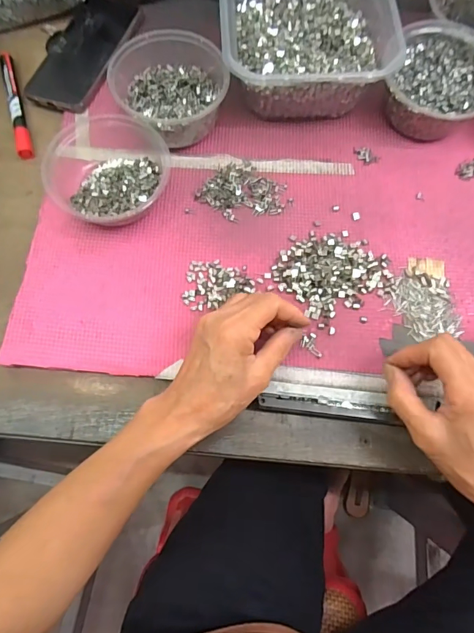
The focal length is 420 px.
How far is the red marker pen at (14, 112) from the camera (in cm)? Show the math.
Opposite edges: (5, 52), (26, 159)
Actual size across the line of sight ≈ 12.1 cm
Size in the image = sqrt((26 - 5)^2 + (159 - 52)^2) = 109 px
Distance from the camera = focal length * actual size / size in the image = 420 * 12.1 / 109 = 46.6 cm
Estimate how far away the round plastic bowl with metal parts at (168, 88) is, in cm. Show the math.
Opposite edges: (106, 81), (230, 81)
Actual size across the line of sight ≈ 12.7 cm
Size in the image = 230 - 106 = 124 px
Distance from the camera = focal length * actual size / size in the image = 420 * 12.7 / 124 = 43.0 cm
